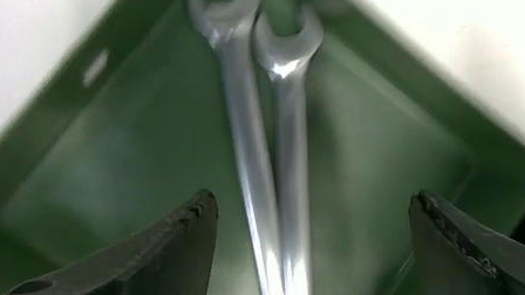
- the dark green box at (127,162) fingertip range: 12.7 centimetres
